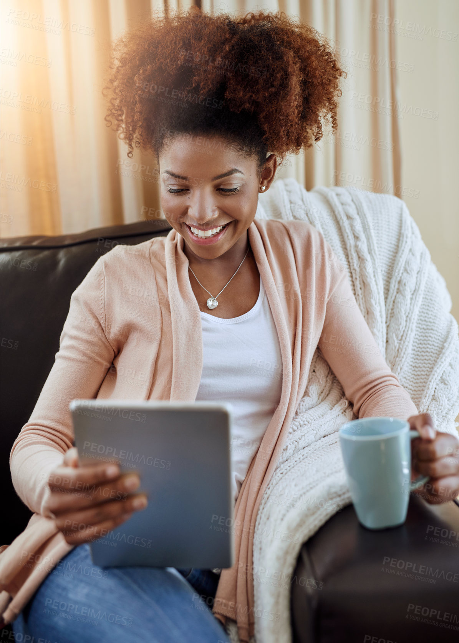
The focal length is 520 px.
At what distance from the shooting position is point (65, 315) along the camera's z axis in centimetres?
115

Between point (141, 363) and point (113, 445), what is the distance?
13.2 inches

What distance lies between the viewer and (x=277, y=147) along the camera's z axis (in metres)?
0.99

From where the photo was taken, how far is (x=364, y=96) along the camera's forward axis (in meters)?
1.58

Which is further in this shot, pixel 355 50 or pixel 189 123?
pixel 355 50

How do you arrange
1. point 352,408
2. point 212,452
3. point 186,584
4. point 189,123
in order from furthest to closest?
point 352,408 → point 189,123 → point 186,584 → point 212,452

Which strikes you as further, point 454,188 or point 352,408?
point 454,188

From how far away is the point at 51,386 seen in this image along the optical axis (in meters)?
0.88

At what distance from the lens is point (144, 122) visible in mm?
976

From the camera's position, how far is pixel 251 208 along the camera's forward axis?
94 centimetres

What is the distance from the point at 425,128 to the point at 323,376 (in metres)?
1.00

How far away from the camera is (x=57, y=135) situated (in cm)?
143

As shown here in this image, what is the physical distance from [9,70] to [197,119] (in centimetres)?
81

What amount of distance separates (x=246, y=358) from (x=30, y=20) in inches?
44.3

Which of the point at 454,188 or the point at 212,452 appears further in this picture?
the point at 454,188

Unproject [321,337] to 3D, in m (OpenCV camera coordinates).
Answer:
(0.18, 0.03, 1.05)

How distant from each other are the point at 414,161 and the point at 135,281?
3.56 feet

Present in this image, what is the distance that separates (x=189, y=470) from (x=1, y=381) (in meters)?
0.68

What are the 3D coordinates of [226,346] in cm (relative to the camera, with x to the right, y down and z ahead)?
(0, 5, 95)

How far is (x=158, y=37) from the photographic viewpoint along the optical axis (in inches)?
37.0

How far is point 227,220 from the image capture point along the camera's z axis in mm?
918

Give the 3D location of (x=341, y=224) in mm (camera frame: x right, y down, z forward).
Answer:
(259, -223, 1203)

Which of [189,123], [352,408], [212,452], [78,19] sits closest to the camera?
[212,452]
